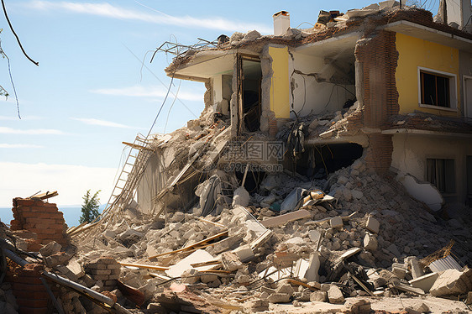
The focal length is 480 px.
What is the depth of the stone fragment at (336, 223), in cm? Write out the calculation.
Opposite edges: (329, 222), (343, 222)
Real size ≈ 33.5 cm
Size in pixels = 343 - 329 = 14 px
Distance = focal length × real size / size in pixels = 480 × 33.5 / 14 = 1148.6 cm
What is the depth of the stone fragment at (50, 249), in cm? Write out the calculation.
Opposite edges: (39, 253), (60, 244)
Real size ≈ 34.8 cm
Size in pixels = √((60 - 39)² + (253 - 244)²) = 23 px
Distance = focal length × real size / size in pixels = 480 × 34.8 / 23 = 726.3 cm
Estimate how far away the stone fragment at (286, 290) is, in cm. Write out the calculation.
Opposite edges: (277, 287), (294, 291)
Real size ≈ 33.5 cm
Size in pixels = √((294 - 277)² + (291 - 287)²) = 17 px
Distance = focal length × real size / size in pixels = 480 × 33.5 / 17 = 945.9 cm
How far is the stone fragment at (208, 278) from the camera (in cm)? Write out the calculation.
Opposite edges: (200, 279), (217, 277)
Real size ≈ 37.6 cm
Size in pixels = √((217 - 200)² + (279 - 277)²) = 17 px
Distance = focal length × real size / size in pixels = 480 × 37.6 / 17 = 1061.6 cm
